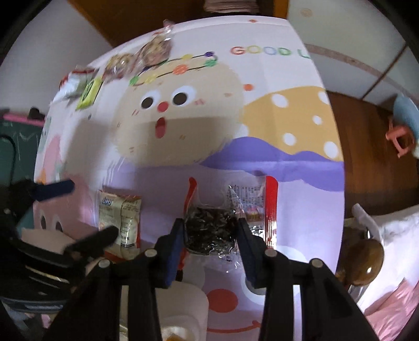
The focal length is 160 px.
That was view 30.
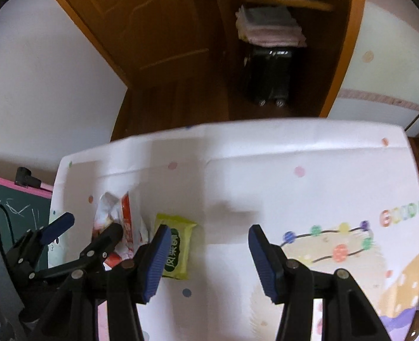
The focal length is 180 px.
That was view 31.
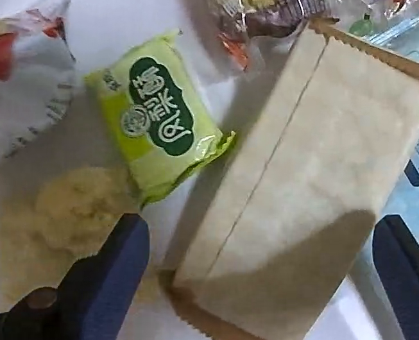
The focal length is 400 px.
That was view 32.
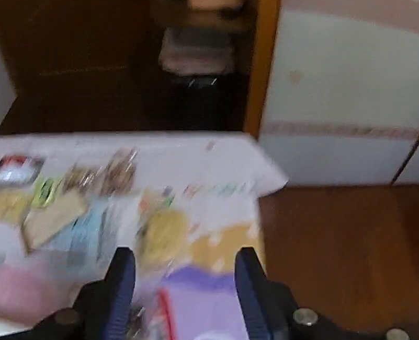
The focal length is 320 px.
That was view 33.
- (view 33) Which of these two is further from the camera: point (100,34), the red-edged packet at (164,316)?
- point (100,34)
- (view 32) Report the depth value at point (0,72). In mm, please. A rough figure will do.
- about 126 millimetres
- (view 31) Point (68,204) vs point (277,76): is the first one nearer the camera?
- yep
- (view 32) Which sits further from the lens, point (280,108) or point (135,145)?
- point (135,145)
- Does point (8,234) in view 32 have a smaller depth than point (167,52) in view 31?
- yep
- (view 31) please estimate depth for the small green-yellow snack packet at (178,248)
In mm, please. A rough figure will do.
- about 168 millimetres
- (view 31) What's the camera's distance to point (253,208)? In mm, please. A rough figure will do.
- about 182 millimetres
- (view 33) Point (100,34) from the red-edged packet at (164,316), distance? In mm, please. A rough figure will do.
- about 1442 millimetres
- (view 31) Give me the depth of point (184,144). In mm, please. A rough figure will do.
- about 231 millimetres
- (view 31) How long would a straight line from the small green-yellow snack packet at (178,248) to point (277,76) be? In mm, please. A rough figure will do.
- about 900 millimetres
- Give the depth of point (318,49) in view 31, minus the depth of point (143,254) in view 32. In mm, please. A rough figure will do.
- 374 millimetres
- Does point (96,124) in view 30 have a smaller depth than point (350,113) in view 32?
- nope
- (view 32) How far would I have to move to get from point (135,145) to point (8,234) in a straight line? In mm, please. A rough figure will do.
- about 67 millimetres
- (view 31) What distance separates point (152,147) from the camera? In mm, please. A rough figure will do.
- about 243 millimetres
